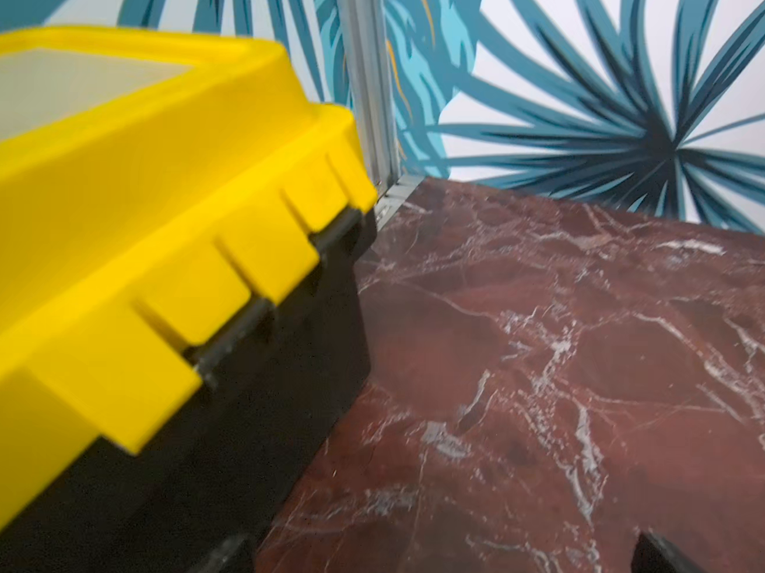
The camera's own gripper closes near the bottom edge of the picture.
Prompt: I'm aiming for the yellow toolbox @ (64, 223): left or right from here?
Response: left

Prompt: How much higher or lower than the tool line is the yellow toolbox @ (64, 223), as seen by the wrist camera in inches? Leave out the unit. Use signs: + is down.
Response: -2.7

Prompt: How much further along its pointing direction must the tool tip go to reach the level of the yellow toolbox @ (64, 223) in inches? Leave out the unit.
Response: 1.0

